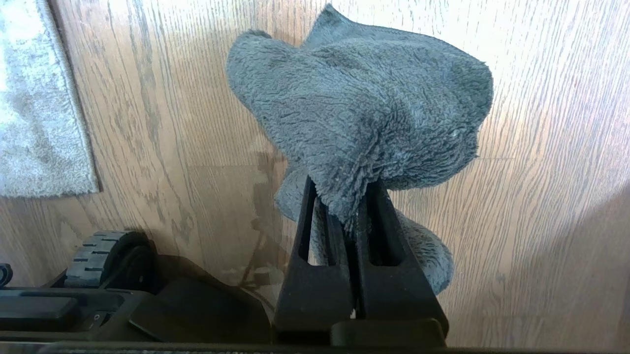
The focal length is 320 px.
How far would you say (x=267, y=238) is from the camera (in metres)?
0.536

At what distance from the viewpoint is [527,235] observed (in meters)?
0.496

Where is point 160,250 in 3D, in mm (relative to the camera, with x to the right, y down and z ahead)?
(-280, 128, 559)

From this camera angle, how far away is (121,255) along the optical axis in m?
0.476

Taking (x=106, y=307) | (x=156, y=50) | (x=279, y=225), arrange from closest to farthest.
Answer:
1. (x=106, y=307)
2. (x=156, y=50)
3. (x=279, y=225)

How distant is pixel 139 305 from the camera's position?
365 millimetres

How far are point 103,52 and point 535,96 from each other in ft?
1.944

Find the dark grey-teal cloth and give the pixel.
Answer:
[364, 118]

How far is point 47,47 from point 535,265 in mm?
800

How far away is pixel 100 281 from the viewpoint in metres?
0.427

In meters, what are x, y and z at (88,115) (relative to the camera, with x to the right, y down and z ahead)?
(-0.349, -0.095, 0.476)

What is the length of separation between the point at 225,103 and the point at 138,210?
0.801 feet

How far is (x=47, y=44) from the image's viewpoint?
0.429 metres

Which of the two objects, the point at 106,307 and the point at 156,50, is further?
the point at 156,50

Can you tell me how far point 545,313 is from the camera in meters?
0.554

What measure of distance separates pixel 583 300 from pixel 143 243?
75.4 cm

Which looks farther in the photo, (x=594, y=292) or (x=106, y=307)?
(x=594, y=292)

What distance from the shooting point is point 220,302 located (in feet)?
1.626
